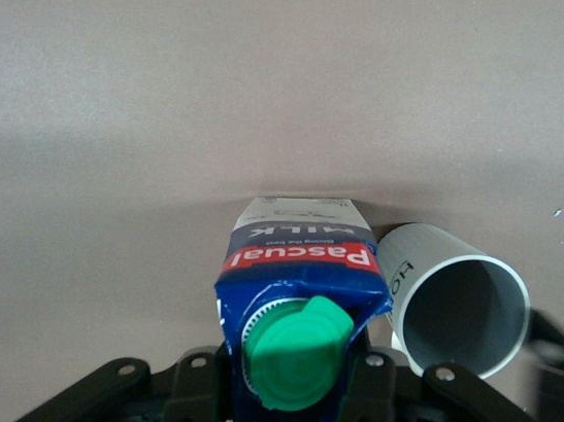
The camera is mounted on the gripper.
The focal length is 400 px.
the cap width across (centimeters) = 3
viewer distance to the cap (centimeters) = 12
